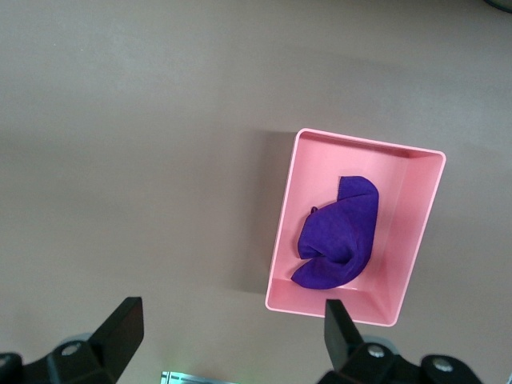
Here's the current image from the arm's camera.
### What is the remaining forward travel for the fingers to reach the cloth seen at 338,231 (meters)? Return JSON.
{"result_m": 0.410}

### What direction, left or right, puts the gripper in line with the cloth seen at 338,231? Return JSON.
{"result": "right"}

